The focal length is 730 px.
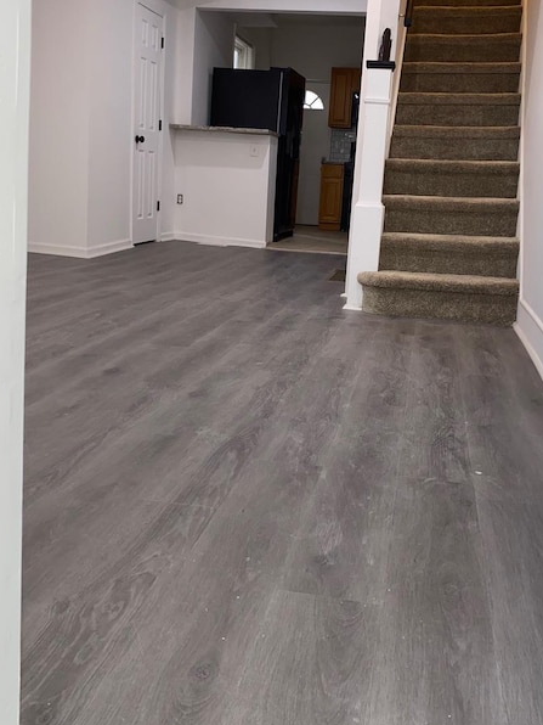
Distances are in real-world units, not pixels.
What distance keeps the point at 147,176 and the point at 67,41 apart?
4.85ft

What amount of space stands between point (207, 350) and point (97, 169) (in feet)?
9.91

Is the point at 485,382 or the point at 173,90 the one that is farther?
the point at 173,90

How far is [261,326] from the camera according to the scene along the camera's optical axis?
11.3 feet

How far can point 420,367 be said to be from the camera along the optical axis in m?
2.84

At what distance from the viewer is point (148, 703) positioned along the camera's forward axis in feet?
3.46

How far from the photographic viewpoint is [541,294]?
302cm

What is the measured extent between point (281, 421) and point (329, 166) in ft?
26.4

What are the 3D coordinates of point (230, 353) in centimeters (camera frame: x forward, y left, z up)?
(292, 16, 4)

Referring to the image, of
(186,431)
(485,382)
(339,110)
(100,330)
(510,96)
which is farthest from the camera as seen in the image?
(339,110)

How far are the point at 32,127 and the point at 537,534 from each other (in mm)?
4887

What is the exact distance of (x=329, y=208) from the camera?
9793 millimetres

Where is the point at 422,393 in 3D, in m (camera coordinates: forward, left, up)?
(2.51, -0.52, -0.10)

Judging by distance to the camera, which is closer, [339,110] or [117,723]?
[117,723]

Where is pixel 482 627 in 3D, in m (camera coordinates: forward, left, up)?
(1.26, -0.36, -0.44)

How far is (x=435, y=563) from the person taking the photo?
4.77 feet

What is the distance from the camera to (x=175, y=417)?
2.18 m

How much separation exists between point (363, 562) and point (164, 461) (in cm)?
63

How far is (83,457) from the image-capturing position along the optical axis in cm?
186

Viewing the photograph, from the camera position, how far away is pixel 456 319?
3759 mm

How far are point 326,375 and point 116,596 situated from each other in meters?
1.50

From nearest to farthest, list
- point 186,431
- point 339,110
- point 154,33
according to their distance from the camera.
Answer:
point 186,431 → point 154,33 → point 339,110

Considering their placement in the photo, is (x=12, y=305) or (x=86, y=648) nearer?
(x=12, y=305)
